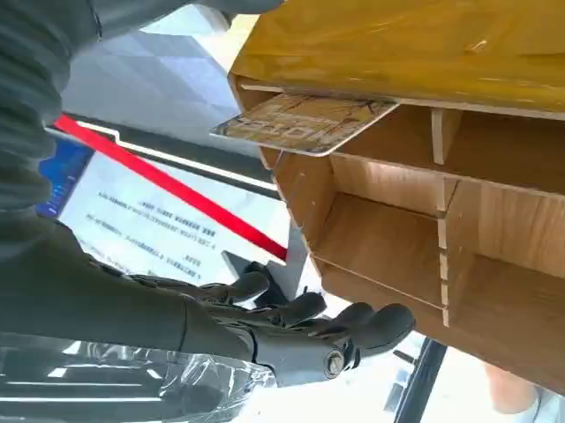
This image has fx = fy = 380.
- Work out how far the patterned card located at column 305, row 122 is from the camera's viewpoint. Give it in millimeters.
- 131 mm
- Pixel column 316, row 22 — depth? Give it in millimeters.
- 164 mm
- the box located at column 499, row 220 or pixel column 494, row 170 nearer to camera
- pixel column 494, row 170
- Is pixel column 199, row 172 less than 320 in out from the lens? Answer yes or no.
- yes
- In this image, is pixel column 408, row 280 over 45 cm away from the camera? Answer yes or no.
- no
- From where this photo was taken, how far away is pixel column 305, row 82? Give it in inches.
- 6.1 in
